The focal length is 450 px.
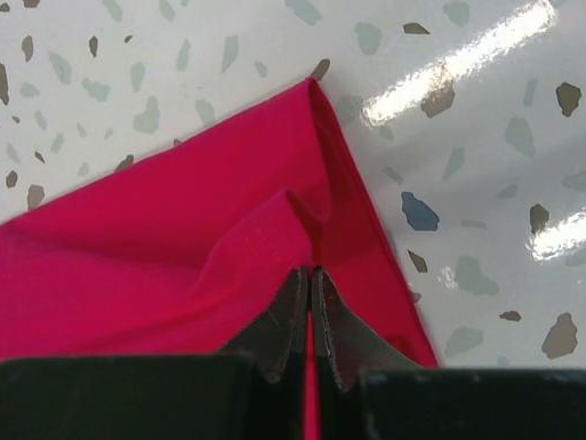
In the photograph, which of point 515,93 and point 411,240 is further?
point 411,240

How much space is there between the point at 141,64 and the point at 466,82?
16.2 cm

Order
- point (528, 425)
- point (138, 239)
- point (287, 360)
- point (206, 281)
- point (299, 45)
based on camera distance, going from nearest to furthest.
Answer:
point (528, 425) → point (287, 360) → point (299, 45) → point (206, 281) → point (138, 239)

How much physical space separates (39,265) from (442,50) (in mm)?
277

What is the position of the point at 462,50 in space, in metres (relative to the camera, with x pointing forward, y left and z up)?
(0.179, -0.068, 0.069)

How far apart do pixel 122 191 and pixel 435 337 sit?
18.8 centimetres

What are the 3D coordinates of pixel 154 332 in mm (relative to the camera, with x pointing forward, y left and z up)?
(271, 82, -67)

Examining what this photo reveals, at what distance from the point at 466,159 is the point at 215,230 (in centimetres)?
13.2

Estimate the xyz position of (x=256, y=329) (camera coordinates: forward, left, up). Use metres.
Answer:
(0.093, 0.007, -0.023)

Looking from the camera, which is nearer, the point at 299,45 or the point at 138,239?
the point at 299,45

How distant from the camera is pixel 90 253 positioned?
28.5cm

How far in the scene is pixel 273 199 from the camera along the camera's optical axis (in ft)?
0.724

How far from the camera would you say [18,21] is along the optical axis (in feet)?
0.857

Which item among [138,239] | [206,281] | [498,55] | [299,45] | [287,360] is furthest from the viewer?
[138,239]

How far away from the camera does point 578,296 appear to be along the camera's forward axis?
0.599 ft

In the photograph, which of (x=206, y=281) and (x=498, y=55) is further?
(x=206, y=281)

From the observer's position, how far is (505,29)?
0.561 feet

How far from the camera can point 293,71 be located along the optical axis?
0.681ft

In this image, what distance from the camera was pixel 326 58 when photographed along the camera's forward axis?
0.658 ft

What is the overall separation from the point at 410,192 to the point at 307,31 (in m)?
0.085

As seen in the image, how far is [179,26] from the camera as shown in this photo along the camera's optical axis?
22.4 cm

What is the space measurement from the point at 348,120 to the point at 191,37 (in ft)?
0.294

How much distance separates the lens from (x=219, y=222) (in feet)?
0.794
